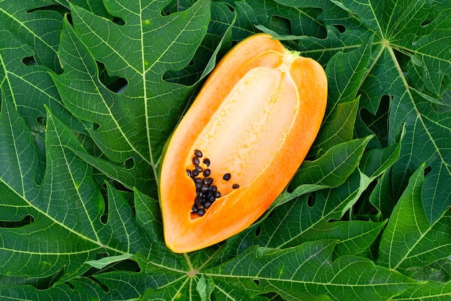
What's the distance from my viewpoint to the halved papaya? A rough figure will do. The depth of the halved papaya is 923 millimetres.
Can you measure the cluster of black seeds near x=204, y=184 to the halved papaya near x=238, y=142? A rough figure will do. The estimated distance from the halved papaya near x=238, y=142 to the cluster of black seeds near x=204, y=184 is 62 millimetres.
how far is the spot at pixel x=289, y=229 from the spot at pixel x=45, y=102 in real life
A rough figure will do. Taking depth into account, the spot at pixel x=45, y=102 and the spot at pixel x=289, y=229 are 289 millimetres apart.
Work out how far the cluster of black seeds is from the camera's viewpoint. A rough figure will do. Measured from the camera, the cluster of black seeds is 898 millimetres away.
